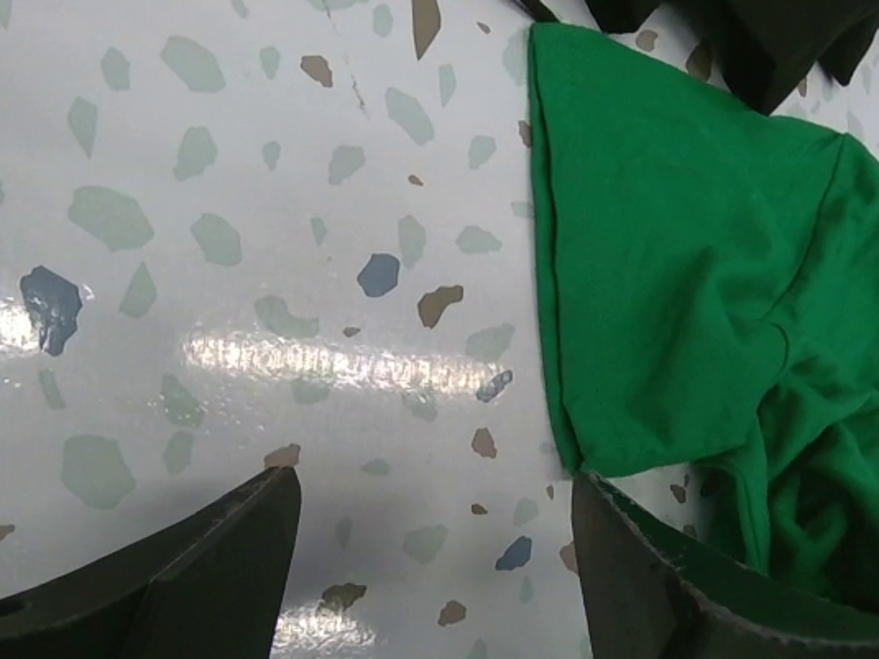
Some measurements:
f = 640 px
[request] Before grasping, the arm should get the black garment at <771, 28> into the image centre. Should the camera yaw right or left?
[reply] right
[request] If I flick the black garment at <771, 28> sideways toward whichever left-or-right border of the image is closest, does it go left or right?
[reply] right
